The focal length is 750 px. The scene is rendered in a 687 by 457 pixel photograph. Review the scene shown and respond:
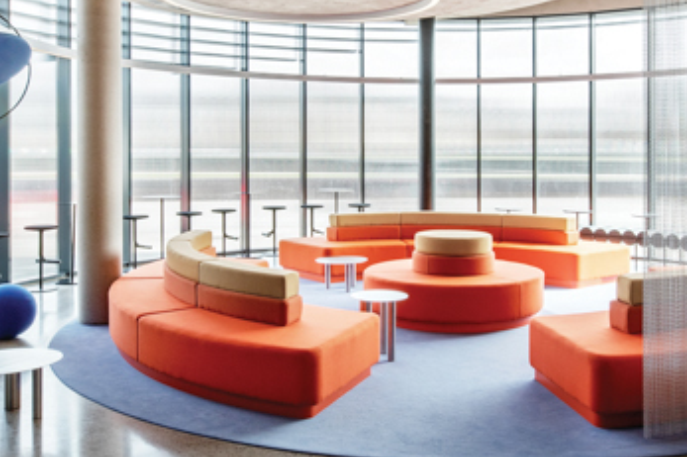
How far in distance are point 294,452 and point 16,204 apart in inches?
328

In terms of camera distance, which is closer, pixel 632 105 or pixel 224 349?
pixel 224 349

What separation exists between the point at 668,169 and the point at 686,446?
75.4 inches

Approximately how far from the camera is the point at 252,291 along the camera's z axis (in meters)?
6.55

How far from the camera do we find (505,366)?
7.18 m

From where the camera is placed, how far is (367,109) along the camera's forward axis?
52.6 feet

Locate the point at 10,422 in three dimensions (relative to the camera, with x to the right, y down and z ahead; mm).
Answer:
(-2504, 1475, 5947)

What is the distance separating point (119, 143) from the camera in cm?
973

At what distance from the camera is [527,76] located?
46.6 feet

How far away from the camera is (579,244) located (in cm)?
1244

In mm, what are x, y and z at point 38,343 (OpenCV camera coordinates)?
(-3268, 1243, 8443)

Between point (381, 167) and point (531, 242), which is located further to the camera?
point (381, 167)

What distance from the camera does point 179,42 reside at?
14684 millimetres

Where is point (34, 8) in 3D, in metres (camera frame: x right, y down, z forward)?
(-5.01, -3.61, 12.76)

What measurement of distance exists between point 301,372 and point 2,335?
4.46 m

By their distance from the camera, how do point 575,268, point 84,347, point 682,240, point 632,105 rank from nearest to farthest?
point 682,240
point 84,347
point 575,268
point 632,105

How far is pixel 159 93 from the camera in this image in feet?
47.7

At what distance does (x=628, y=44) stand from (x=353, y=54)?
5.68 meters

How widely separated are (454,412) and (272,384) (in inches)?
56.2

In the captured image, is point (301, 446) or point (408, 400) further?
point (408, 400)

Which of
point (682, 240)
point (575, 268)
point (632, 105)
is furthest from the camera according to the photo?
point (632, 105)

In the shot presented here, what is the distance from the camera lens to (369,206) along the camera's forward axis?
617 inches

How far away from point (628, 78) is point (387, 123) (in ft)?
17.3
